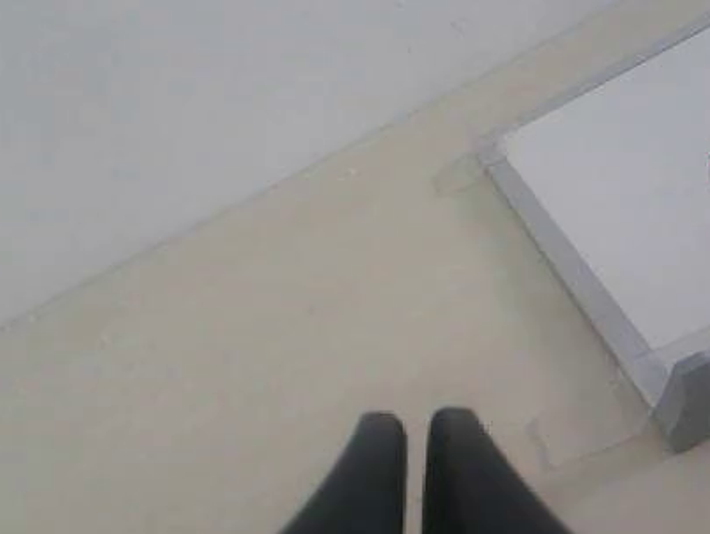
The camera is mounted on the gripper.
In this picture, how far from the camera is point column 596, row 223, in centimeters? 43 cm
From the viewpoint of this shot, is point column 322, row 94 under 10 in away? no
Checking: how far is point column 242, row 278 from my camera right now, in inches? 24 in
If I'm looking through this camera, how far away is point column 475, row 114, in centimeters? 62 cm
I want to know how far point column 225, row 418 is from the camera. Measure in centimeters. 48 cm
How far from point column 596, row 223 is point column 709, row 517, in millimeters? 175 mm
